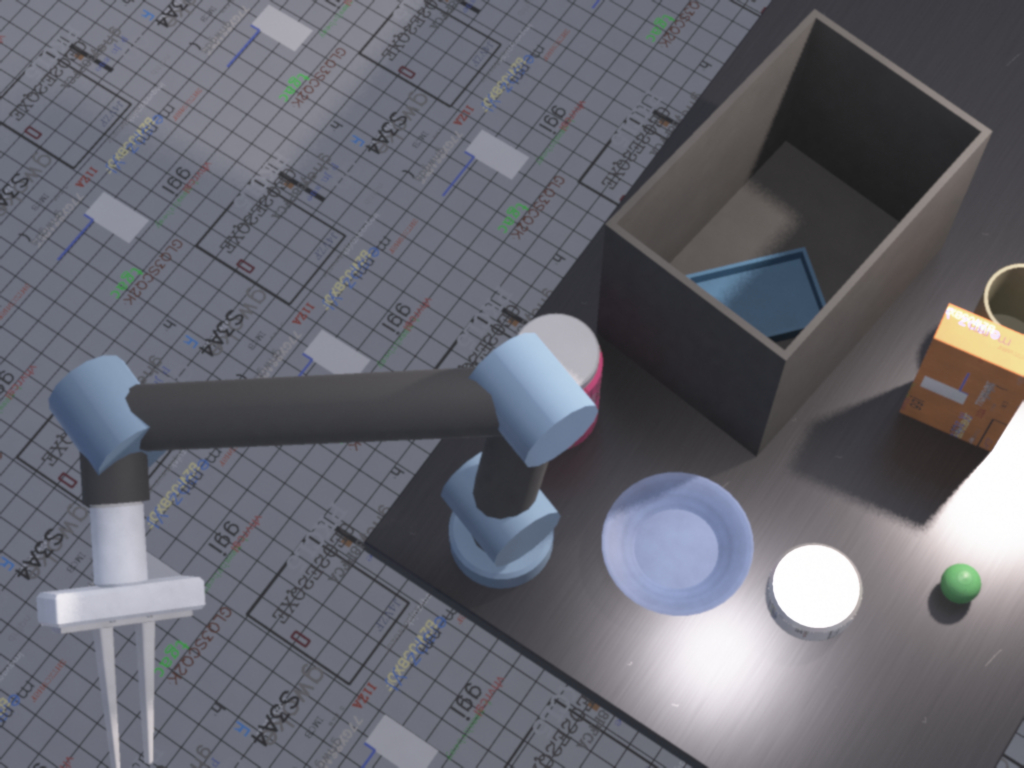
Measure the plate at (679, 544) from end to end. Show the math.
Real size ≈ 13.9 cm
Edge pixels: (602, 544), (752, 544)
Size in the image = 752 − 602 = 150 px
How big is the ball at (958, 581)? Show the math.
Real size ≈ 3.5 cm
Edge pixels: (946, 569), (974, 597)
Size in the image = √((974 − 946)² + (597 − 569)²) = 40 px
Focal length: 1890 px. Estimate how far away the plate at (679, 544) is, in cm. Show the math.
Depth = focal length × real size ÷ size in the image = 1890 × 13.9 ÷ 150 = 175.1 cm
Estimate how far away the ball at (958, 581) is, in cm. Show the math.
Depth = focal length × real size ÷ size in the image = 1890 × 3.5 ÷ 40 = 165.4 cm
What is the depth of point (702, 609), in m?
1.72
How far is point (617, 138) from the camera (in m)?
2.75
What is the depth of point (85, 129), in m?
2.76
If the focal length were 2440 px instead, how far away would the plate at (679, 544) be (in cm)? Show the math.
Depth = focal length × real size ÷ size in the image = 2440 × 13.9 ÷ 150 = 226.1 cm
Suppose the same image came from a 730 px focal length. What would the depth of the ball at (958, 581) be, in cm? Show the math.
Depth = focal length × real size ÷ size in the image = 730 × 3.5 ÷ 40 = 63.9 cm
